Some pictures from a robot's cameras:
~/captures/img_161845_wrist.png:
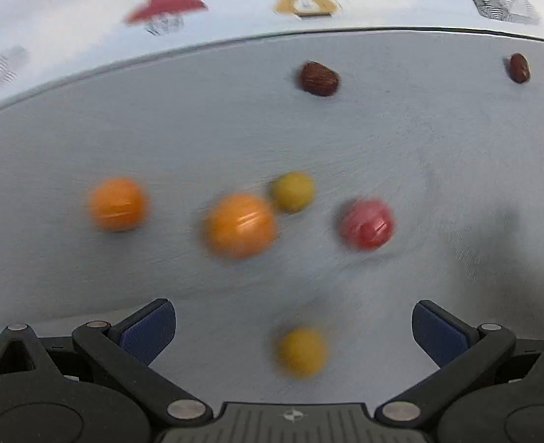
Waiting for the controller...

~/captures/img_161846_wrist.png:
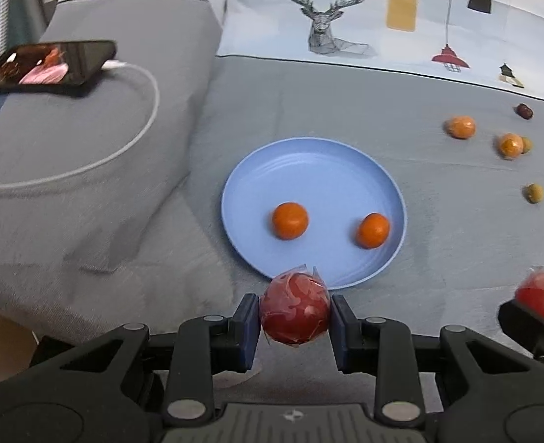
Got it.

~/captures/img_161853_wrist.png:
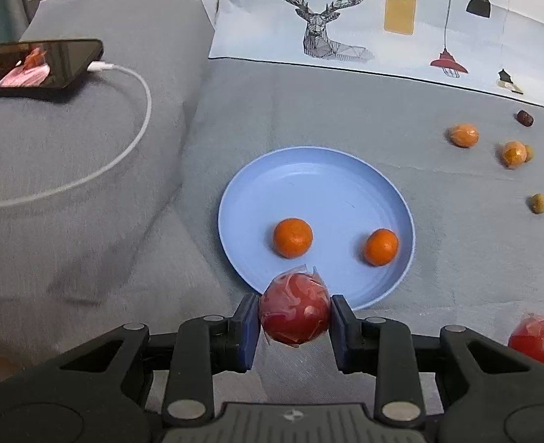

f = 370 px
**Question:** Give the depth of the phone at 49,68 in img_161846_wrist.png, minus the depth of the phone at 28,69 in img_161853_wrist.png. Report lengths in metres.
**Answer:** 0.038

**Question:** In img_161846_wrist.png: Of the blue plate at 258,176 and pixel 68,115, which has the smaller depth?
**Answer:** pixel 68,115

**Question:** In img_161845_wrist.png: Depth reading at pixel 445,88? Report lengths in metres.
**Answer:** 0.275

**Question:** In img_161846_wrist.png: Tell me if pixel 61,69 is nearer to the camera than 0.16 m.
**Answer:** No

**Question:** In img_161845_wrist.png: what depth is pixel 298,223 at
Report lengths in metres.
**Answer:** 0.231

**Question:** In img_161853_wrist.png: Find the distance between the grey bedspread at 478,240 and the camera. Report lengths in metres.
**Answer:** 0.379

